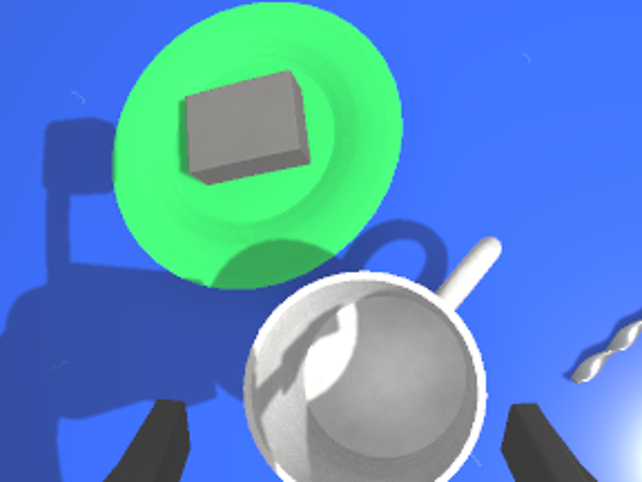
What depth does the camera see point (462, 454) at?
around 17.5 centimeters
For alignment with the block seen at (246, 128), how should the TCP move sideways and vertically in the tool frame?
4.6 centimeters to the left, 7.1 centimeters up
What is the current distance between the fingertips and the mug seen at (368, 387)?
around 12.8 centimeters
How far away from the fingertips is the plate seen at (268, 206)?
around 17.4 centimeters
Checking alignment with point (462, 454): does the arm go left or right?
right
Along the approach vector, what's the offset from the TCP to the block seen at (246, 128)?
around 16.0 centimeters
